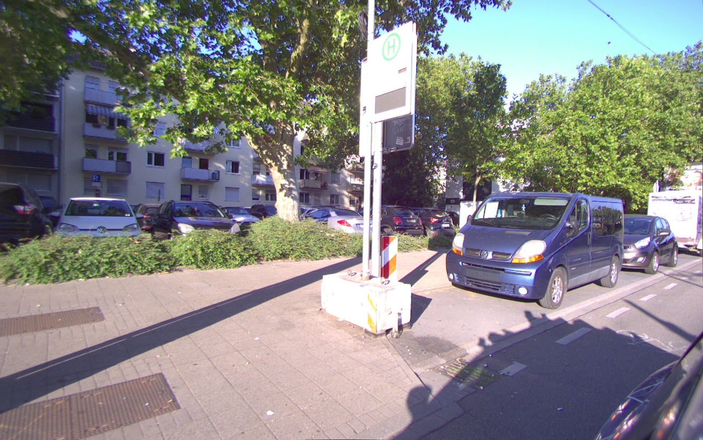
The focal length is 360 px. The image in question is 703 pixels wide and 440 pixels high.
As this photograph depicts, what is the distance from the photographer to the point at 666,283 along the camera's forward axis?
8397 mm

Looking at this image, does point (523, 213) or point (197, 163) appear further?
point (197, 163)

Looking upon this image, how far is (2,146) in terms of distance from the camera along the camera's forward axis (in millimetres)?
27625

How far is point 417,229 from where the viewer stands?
46.9 feet

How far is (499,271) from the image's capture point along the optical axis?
5.73 m

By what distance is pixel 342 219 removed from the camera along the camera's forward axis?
12609mm

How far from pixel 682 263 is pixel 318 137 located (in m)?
12.5

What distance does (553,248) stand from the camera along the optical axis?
5.77 meters

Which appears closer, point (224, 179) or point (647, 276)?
point (647, 276)

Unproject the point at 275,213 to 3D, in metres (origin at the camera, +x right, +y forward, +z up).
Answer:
(-2.23, 11.29, 0.06)

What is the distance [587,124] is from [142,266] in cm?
3005

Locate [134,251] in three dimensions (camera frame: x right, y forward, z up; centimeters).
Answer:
(-396, 680, -64)

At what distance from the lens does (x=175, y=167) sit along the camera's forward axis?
35357 millimetres

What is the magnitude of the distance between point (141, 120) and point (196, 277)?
4001 millimetres

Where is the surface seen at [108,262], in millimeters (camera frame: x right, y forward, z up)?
(-4200, 6405, -785)

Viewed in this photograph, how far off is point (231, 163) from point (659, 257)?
40975 millimetres

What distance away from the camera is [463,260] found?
6.43 meters

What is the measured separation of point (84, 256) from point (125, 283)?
1.09m

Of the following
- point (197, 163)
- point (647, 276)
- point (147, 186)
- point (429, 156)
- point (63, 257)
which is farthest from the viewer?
point (429, 156)

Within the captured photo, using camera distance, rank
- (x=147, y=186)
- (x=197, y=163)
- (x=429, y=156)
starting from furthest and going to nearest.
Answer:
(x=429, y=156) > (x=197, y=163) > (x=147, y=186)

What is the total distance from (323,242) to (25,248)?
19.7 feet

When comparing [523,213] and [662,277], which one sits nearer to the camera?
[523,213]

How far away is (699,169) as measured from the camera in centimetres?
2559
